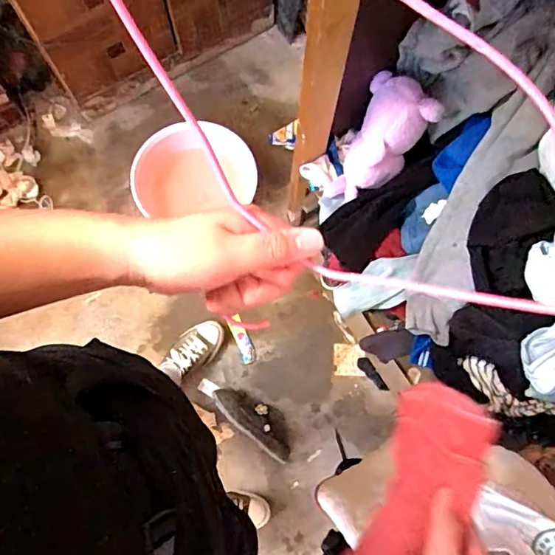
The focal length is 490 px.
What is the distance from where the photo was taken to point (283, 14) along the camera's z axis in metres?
1.657

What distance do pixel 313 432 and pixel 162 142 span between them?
3.184 ft

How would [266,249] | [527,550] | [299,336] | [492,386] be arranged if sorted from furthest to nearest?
[299,336] → [492,386] → [527,550] → [266,249]

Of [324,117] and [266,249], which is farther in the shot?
[324,117]

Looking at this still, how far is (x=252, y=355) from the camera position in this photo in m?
1.436

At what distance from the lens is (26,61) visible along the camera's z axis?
1.681m

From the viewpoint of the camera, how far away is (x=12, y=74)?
67.19 inches

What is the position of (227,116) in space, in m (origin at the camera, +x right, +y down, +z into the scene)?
(-0.175, -0.563, 1.729)

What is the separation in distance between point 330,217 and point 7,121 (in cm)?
115.9

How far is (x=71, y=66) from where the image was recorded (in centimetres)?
148.9

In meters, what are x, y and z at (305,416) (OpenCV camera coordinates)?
(0.079, 0.395, 1.400)

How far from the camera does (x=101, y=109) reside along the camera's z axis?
1628mm

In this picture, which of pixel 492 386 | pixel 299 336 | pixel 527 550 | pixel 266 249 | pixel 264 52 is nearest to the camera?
pixel 266 249

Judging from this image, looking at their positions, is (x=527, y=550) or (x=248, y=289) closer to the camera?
(x=248, y=289)

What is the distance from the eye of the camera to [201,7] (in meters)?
1.540

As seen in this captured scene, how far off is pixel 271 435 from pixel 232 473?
146 mm

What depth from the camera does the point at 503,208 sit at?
82.2cm

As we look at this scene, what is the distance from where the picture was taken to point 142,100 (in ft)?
5.490

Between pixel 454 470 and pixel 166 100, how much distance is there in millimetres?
1580

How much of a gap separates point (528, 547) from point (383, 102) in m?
0.748

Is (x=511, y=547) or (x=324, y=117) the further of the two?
(x=324, y=117)

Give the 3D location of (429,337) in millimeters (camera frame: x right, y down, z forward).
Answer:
(289, 114, 934)

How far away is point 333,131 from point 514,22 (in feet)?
1.311
